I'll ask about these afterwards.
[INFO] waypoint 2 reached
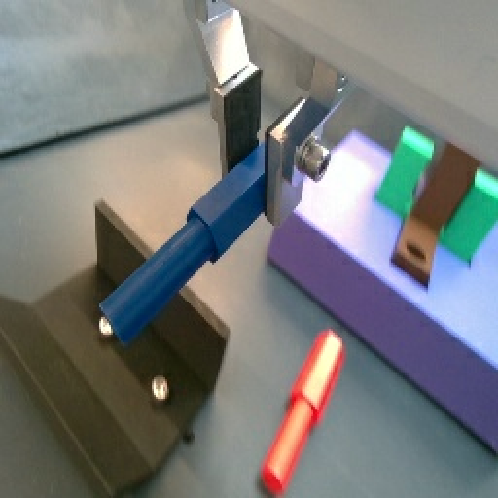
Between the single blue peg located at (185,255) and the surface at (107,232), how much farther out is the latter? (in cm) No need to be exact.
The gap is 9 cm.
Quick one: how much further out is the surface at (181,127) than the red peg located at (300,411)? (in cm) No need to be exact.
Looks like 23 cm.
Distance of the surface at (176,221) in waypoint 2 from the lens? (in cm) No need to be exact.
That's 30 cm.
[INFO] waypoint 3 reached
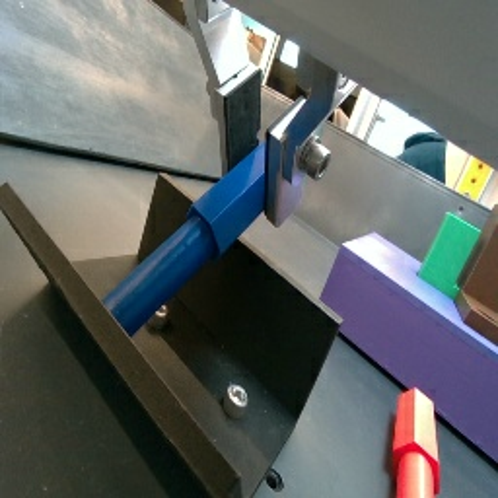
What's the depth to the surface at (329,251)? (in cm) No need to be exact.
It's 49 cm away.
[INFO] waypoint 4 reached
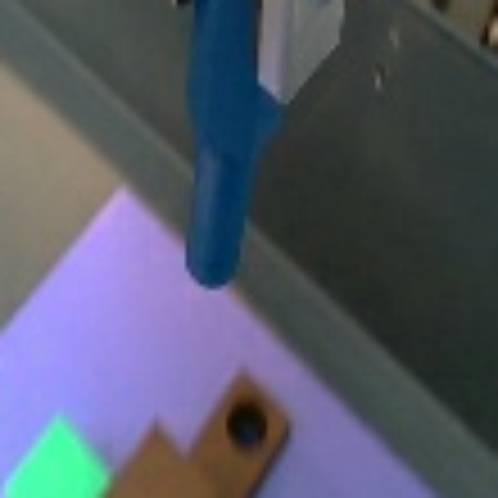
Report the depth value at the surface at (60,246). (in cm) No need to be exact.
42 cm, roughly.
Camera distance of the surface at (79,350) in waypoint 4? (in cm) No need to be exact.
Maybe 34 cm.
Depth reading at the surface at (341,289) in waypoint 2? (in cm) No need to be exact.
About 27 cm from the camera.
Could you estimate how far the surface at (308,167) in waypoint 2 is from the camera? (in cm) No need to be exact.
It's roughly 12 cm from the lens.
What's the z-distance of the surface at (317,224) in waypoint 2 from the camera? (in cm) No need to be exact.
The camera is 26 cm from the surface at (317,224) in waypoint 2.
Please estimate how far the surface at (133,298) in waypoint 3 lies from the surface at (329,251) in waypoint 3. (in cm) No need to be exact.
Best guess: 42 cm.
